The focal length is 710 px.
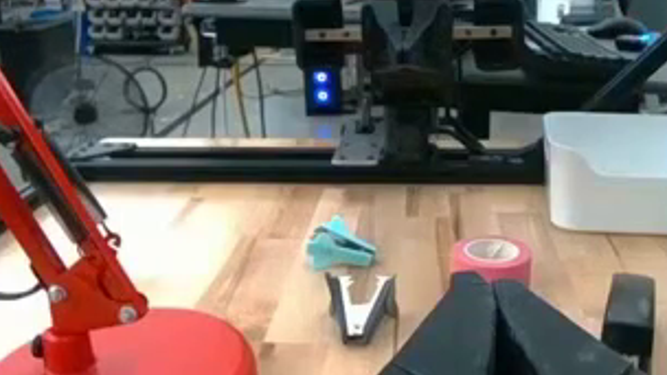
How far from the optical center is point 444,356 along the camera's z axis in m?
0.077

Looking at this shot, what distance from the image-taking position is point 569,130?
611 millimetres

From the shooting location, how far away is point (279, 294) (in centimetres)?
49.2

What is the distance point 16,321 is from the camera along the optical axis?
46.3 cm

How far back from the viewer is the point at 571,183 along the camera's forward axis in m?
0.548

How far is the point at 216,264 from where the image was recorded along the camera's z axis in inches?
21.26

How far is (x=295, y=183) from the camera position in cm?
67.9

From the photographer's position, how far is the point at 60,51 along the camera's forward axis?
362.4cm

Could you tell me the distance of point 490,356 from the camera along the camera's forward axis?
7.8 centimetres
